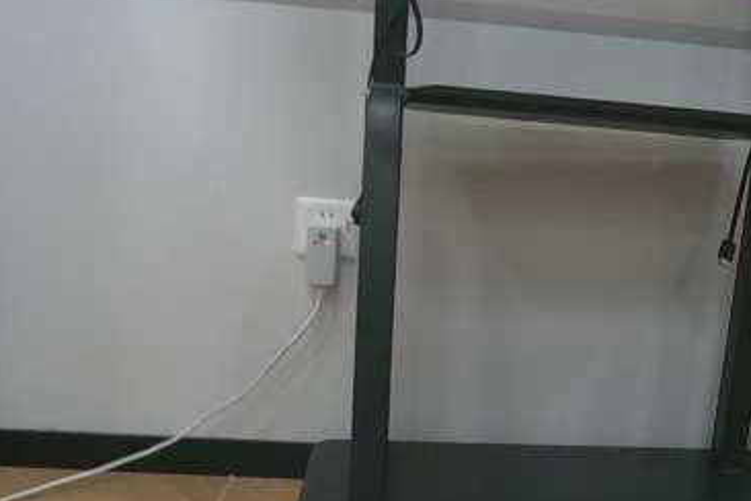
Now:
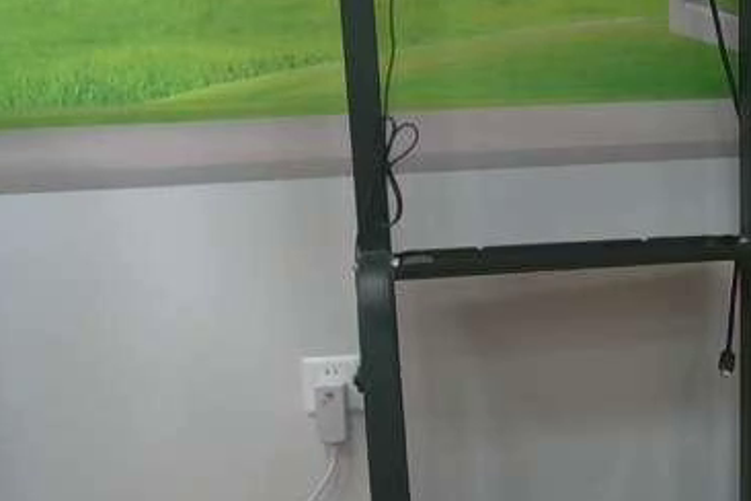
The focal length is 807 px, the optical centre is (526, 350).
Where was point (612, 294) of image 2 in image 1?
[620, 174]
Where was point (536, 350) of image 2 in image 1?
[536, 221]
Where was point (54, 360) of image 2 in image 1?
[42, 163]
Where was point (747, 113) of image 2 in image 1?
out of view
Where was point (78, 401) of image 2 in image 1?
[64, 210]
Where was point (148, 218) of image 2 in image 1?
[155, 27]
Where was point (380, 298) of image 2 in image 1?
[388, 127]
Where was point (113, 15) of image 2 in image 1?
out of view
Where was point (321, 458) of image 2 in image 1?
[305, 302]
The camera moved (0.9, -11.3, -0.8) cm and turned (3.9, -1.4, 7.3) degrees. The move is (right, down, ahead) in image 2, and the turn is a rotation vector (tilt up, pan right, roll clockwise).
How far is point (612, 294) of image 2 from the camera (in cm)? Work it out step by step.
In image 1: (620, 174)
Lens distortion: small
With the camera's turn undone = (620, 174) rotated by (-3.9, 1.4, -7.3) degrees = (619, 219)
Parallax in y = 219 − 294 = -75 px
Pixels from centre = 219 − 350 = -131 px
Depth = (focal length × move down − pixels from centre × move ahead) / parallax = (807 × (-11.3) − (-131) × (-0.8)) / (-75) = (-9119.1 − 104.8) / (-75) = -9223.9 / (-75) = 123.0 cm
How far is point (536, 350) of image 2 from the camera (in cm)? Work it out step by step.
In image 1: (536, 221)
Lens distortion: small
With the camera's turn undone = (536, 221) rotated by (-3.9, 1.4, -7.3) degrees = (543, 275)
Parallax in y = 275 − 350 = -75 px
Pixels from centre = 275 − 350 = -75 px
Depth = (focal length × move down − pixels from centre × move ahead) / parallax = (807 × (-11.3) − (-75) × (-0.8)) / (-75) = (-9119.1 − 60) / (-75) = -9179.1 / (-75) = 122.4 cm
